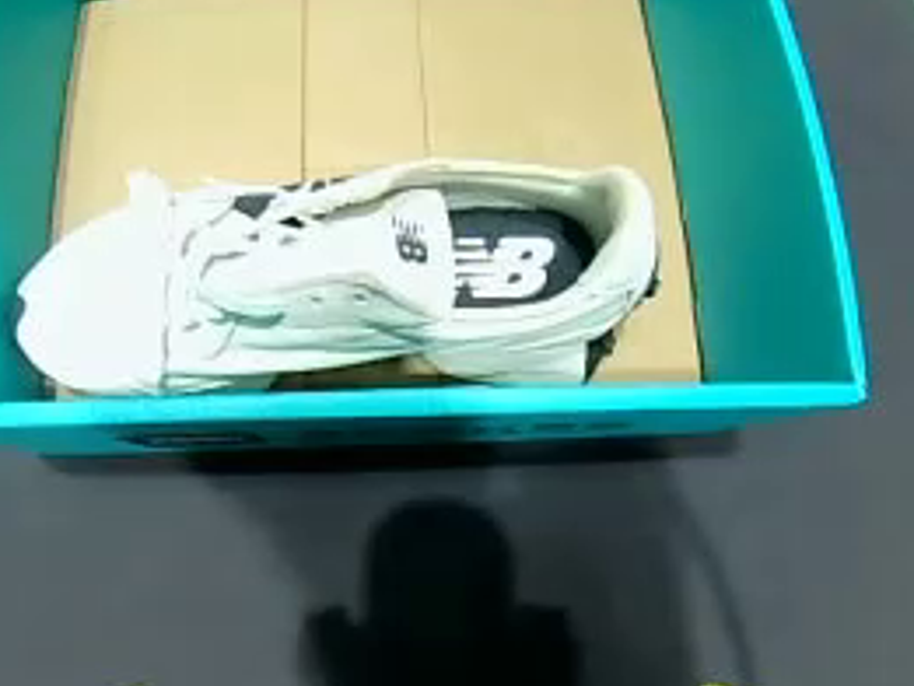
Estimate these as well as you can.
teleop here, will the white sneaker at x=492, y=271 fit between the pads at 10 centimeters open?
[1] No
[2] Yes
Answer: 2
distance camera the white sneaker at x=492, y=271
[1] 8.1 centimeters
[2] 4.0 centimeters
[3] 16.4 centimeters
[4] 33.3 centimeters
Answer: 4
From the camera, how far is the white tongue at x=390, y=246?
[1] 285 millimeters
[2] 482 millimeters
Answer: 1
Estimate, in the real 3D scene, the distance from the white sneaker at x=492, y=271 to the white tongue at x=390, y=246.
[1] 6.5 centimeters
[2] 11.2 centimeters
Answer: 1
